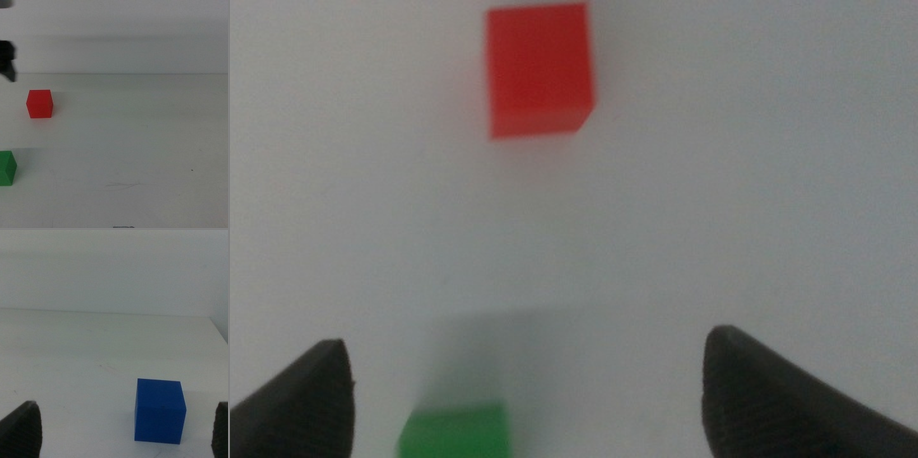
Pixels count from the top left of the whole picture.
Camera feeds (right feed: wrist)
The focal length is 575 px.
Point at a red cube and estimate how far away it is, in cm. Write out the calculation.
Pixel: (540, 66)
Endpoints: (487, 74), (592, 66)
Apparent span = √((592 - 487)² + (74 - 66)²) = 105 px
Physical span ≈ 5.0 cm
Depth = focal length · physical span / apparent span = 575 · 5.0 / 105 = 27.4 cm
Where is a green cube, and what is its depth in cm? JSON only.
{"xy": [453, 430], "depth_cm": 27.7}
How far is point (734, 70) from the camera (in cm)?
33.5
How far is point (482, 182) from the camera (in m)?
0.322
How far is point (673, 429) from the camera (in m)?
0.314
